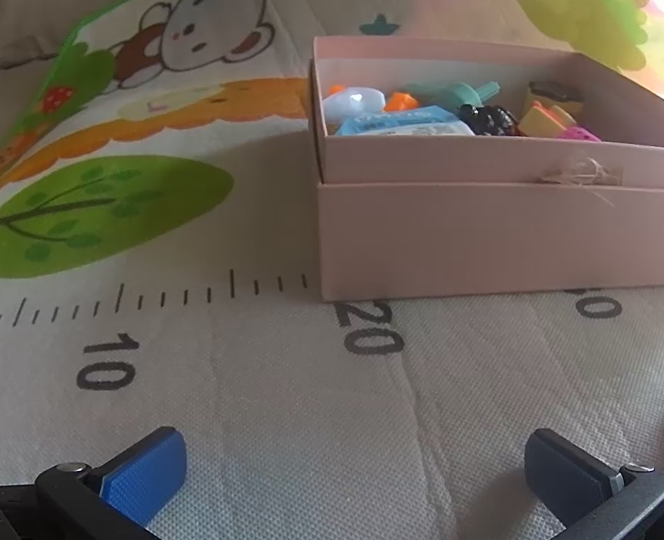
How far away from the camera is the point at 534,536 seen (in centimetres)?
12.5

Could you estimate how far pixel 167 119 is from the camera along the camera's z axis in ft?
1.271

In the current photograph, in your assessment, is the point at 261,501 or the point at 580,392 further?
the point at 580,392

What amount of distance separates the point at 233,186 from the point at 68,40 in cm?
62.8

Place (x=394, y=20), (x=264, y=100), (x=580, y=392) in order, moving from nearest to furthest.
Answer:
(x=580, y=392), (x=264, y=100), (x=394, y=20)

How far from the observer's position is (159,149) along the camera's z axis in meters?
0.343

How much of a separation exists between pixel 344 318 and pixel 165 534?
10.5 centimetres

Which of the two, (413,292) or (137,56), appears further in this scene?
(137,56)

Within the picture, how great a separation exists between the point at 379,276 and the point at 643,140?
0.189m

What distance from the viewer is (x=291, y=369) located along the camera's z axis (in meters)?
0.180

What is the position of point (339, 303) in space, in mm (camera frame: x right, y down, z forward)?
(3, 13, 209)

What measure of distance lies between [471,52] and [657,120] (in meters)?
0.137

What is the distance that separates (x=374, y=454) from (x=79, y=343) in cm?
12.3

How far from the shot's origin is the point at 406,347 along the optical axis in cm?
18.8

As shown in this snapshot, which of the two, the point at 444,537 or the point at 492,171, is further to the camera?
the point at 492,171

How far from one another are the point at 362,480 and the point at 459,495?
0.028m

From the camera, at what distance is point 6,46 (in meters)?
1.055

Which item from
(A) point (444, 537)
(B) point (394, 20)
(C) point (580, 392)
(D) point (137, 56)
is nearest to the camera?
(A) point (444, 537)

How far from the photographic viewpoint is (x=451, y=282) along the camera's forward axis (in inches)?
8.09

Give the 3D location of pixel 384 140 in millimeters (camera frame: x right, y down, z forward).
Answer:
(17, -43, 171)

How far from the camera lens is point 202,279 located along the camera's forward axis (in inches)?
8.83

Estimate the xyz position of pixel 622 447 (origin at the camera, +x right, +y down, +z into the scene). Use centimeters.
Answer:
(9.4, 5.6, 14.6)

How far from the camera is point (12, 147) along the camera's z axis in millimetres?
603
